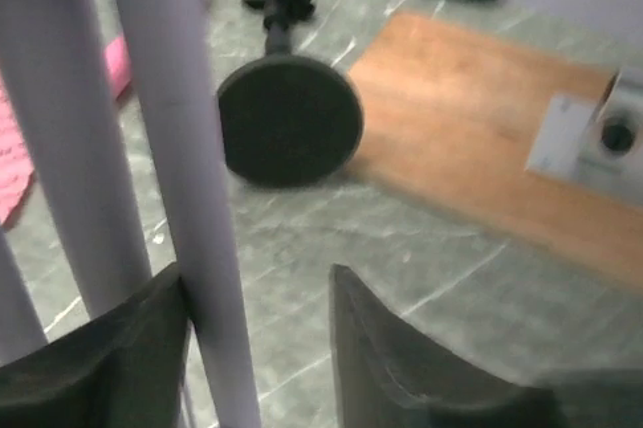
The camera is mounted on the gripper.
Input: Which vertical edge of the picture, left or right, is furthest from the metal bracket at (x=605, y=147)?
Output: Left.
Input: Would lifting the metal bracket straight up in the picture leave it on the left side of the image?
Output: No.
